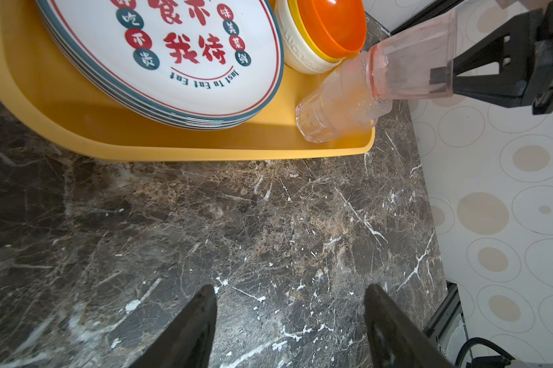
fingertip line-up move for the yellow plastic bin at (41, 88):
17.2 cm to the left, then 7.0 cm up
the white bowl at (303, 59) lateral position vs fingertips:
2.0 cm to the right
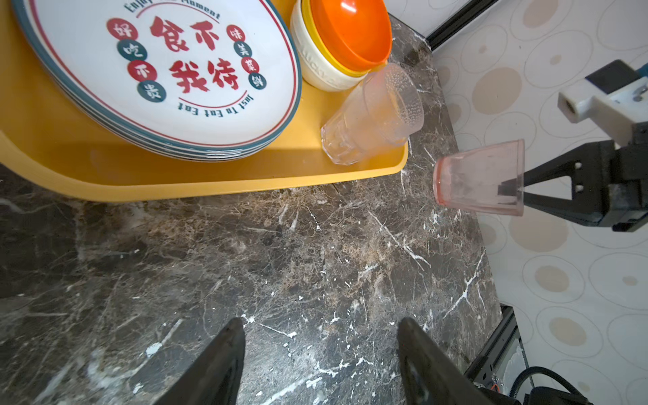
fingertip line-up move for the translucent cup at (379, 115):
6.3 cm to the right, then 5.8 cm up
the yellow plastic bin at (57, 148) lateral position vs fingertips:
18.1 cm to the left
